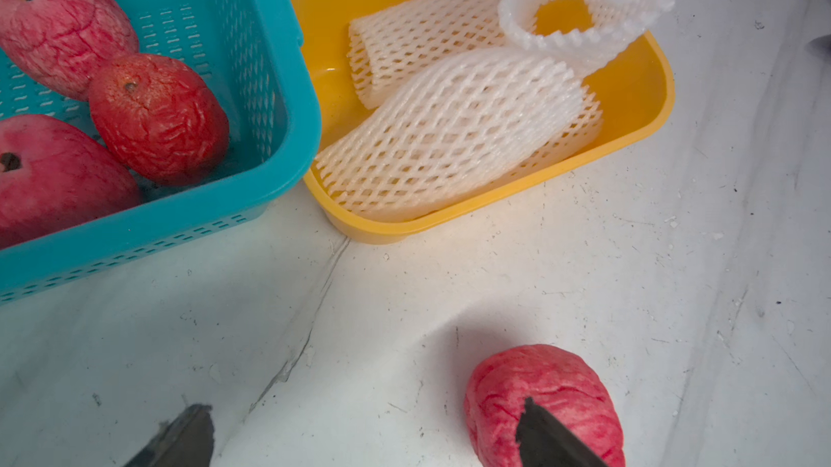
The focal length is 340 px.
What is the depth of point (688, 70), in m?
0.31
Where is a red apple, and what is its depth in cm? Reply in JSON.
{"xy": [157, 113], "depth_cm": 18.0}
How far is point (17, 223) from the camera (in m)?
0.15
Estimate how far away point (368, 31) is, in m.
0.23
